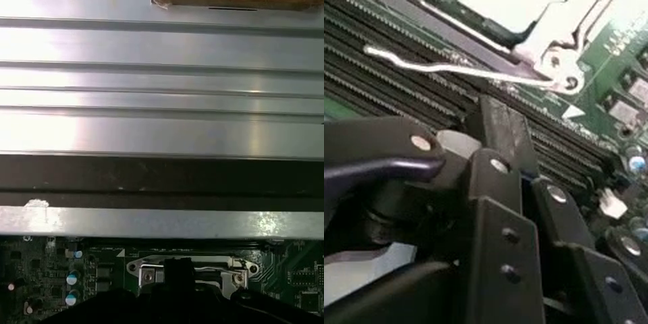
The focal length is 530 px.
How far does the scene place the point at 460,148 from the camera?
0.423 feet

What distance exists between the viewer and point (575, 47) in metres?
0.189

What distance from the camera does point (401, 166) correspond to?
0.104 metres

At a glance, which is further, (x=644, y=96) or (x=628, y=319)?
(x=644, y=96)

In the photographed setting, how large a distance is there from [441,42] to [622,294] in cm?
12.5

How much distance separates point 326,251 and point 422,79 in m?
0.108

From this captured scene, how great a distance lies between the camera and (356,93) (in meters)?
0.200

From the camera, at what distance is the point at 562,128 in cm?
20.9

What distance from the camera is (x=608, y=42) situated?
0.629 ft

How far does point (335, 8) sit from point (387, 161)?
101mm

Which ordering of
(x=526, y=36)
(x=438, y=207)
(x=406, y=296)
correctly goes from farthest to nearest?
(x=526, y=36)
(x=438, y=207)
(x=406, y=296)

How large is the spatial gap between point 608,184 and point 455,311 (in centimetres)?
14.7

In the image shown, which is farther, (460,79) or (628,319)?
(460,79)

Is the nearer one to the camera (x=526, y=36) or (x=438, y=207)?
(x=438, y=207)

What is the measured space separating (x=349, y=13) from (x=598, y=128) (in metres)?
0.104

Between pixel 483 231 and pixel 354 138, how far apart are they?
0.032 m

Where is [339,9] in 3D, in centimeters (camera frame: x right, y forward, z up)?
(-5.1, 18.2, 5.3)

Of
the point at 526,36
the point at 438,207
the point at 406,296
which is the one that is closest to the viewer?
the point at 406,296

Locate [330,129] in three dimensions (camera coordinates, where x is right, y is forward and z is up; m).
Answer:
(-0.030, 0.100, 0.006)

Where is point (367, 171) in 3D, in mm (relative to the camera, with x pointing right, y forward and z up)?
(-22, 98, -2)

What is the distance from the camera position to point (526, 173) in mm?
130

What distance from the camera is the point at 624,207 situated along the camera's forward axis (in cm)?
21.2

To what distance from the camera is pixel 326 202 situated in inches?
3.67
